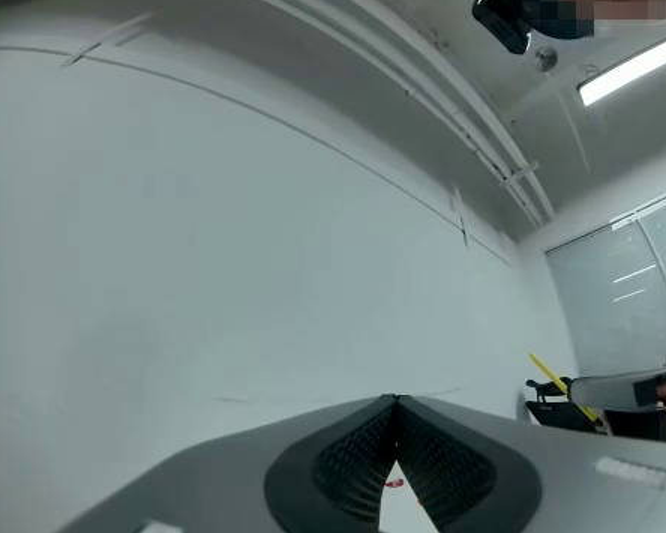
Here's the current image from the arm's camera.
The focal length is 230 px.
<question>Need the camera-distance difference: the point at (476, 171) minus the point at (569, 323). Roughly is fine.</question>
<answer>Approximately 0.9 m.</answer>
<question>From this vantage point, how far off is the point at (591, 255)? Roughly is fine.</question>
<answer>Approximately 1.3 m.</answer>
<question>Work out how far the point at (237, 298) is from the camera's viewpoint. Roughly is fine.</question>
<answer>Approximately 0.6 m.</answer>
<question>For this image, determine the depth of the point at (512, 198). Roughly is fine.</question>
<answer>Approximately 2.2 m.</answer>
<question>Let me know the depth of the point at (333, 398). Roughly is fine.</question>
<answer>Approximately 0.6 m.</answer>
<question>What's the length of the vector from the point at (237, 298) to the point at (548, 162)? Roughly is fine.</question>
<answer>Approximately 3.4 m.</answer>
